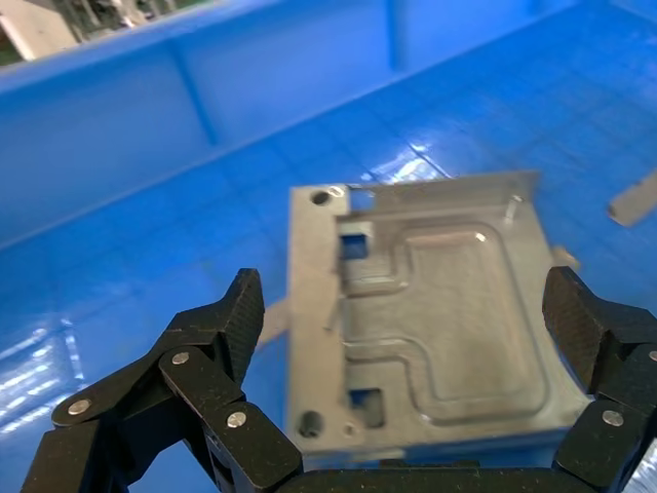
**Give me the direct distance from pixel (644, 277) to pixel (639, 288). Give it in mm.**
9 millimeters

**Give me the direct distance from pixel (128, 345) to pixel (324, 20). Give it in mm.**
239 millimeters

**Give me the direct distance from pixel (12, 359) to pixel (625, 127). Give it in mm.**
420 millimeters

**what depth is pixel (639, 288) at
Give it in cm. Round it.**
23 centimeters

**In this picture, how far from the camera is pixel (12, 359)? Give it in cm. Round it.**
26 centimeters

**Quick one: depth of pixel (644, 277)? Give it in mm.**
235 millimeters

